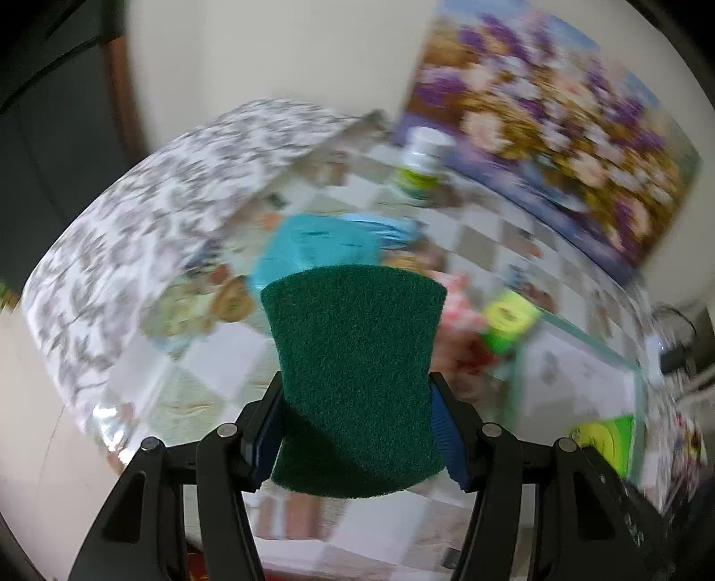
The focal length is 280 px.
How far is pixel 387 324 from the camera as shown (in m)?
0.102

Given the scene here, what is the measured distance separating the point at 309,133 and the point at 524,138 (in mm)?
383

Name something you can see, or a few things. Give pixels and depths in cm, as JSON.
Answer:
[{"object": "checkered worktop", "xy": [210, 358], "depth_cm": 21.3}]

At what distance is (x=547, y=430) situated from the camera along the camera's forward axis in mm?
220

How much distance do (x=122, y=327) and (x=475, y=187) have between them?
543 millimetres

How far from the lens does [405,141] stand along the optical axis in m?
0.432

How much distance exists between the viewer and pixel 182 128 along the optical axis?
0.710 metres

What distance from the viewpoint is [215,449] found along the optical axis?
64 millimetres

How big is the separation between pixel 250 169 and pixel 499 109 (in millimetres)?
417

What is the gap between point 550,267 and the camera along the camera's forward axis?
0.345 metres

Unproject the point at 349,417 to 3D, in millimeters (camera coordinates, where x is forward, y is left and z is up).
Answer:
(94, 3, -40)

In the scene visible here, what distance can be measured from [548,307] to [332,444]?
0.346 meters

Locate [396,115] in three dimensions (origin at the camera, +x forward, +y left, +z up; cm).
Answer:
(47.6, -8.6, 40.9)

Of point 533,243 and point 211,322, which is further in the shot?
point 533,243

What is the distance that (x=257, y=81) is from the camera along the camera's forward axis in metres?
0.507

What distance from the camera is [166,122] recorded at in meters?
0.710

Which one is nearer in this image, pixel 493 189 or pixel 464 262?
pixel 464 262
